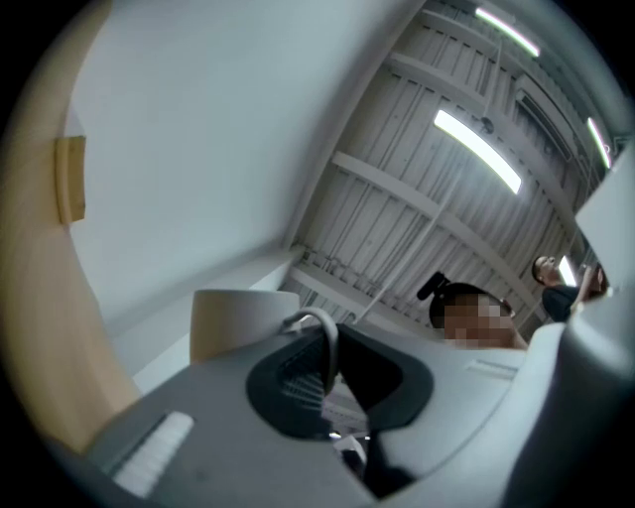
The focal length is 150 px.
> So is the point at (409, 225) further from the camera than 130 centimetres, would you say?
yes
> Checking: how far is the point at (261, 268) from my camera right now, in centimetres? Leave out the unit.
137.8
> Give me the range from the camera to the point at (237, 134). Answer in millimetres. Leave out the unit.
593
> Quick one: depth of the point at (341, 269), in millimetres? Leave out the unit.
2164
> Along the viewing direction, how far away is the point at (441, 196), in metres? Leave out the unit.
1.516
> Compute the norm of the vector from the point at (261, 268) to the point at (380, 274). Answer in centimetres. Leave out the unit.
154.9
